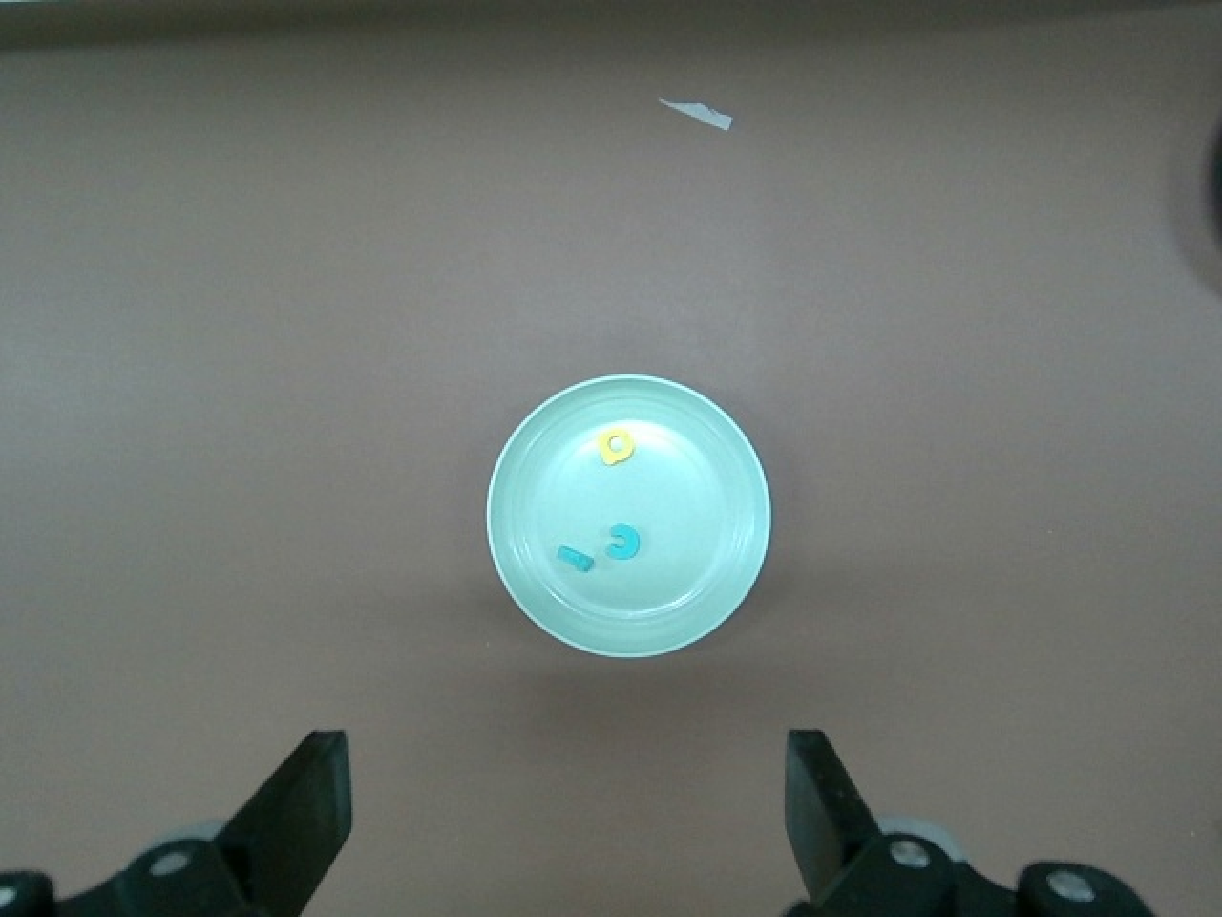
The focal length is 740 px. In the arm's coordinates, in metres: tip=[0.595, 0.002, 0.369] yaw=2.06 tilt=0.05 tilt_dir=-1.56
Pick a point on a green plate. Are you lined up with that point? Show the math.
Green plate: pixel (631, 511)
Going straight down, the gripper lands at: (628, 520)
Gap right in the picture ≈ 0.002 m
Gap up in the picture ≈ 0.007 m
Picture right, in the arm's axes = (cos(yaw), sin(yaw)) = (cos(2.06), sin(2.06)) = (-0.470, 0.883)
Picture up, in the arm's axes = (-sin(yaw), cos(yaw)) = (-0.883, -0.470)
Move = gap right · picture right + gap up · picture up = 0.002 · (-0.470, 0.883) + 0.007 · (-0.883, -0.470) = (-0.007, -0.002) m
New position = tip + move = (0.595, 0.002) + (-0.007, -0.002) = (0.588, 0.000) m
Distance to move = √((-0.007)² + (-0.002)²) = 0.007 m
Lined up (within 0.02 m)? 0.007 < 0.02, so yes
